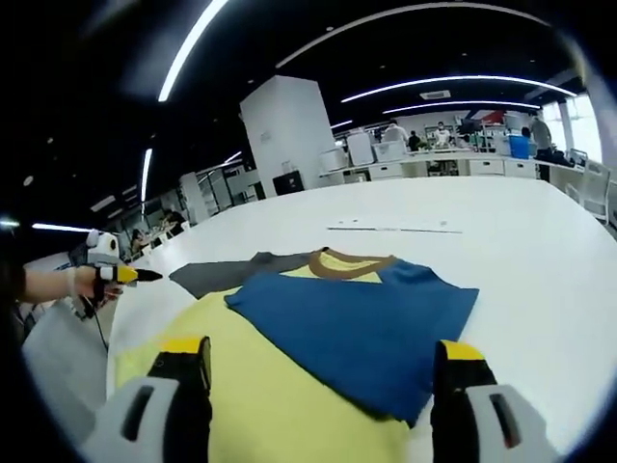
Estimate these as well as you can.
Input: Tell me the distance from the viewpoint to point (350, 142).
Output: Approximately 218.6 centimeters.
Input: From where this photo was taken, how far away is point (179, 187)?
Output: About 471.2 centimeters from the camera.
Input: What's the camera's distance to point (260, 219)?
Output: Estimated at 79.2 centimeters.
